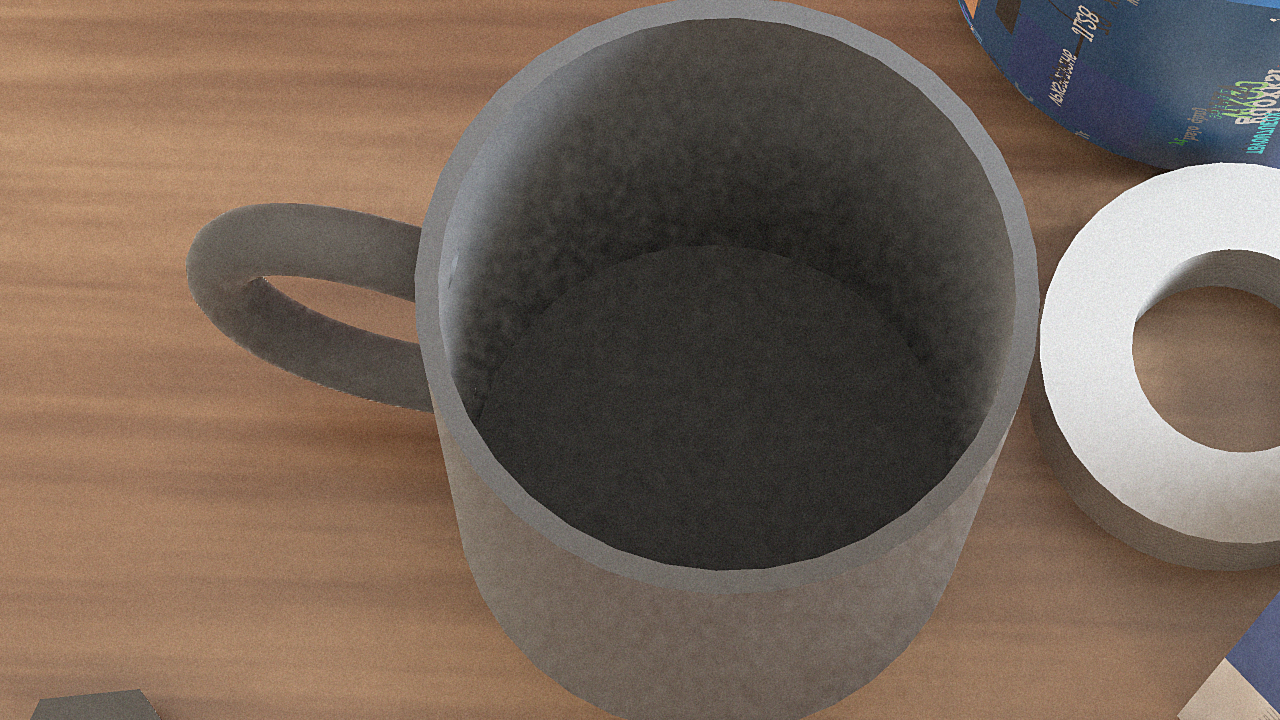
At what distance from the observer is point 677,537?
0.539 meters

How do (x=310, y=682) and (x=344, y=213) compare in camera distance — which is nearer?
(x=344, y=213)

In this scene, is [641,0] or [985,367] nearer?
[985,367]

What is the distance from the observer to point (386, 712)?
53.6 cm

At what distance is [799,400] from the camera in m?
0.545

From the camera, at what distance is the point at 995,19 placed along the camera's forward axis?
54.5 cm

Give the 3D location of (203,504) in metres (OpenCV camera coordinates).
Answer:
(-0.067, 0.022, 0.545)

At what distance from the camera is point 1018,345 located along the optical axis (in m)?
0.447

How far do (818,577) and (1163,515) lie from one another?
103mm

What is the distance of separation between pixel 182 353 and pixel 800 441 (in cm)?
9.8

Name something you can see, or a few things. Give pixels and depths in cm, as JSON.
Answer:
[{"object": "mug", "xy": [688, 349], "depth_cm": 54.7}]

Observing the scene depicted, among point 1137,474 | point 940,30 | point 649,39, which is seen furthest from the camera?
point 940,30

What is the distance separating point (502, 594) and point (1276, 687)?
111 mm

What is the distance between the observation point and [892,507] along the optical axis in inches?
21.28

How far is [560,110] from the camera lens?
18.59 inches

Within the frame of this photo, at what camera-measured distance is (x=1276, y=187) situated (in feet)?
1.768

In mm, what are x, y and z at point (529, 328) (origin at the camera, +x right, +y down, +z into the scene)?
(-17, -5, 548)

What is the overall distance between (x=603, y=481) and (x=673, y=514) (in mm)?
12
